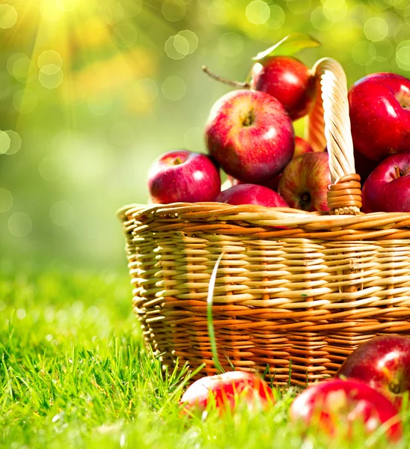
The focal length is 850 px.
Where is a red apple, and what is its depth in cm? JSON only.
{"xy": [345, 407], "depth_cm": 58.1}
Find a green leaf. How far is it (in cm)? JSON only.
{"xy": [289, 46], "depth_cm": 84.7}
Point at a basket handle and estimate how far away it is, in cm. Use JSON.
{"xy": [335, 137], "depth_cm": 68.8}
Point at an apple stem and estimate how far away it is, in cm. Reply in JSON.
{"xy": [225, 80], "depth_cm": 84.6}
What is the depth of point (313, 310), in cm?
68.7
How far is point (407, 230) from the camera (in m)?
0.683
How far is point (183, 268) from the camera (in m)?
0.708
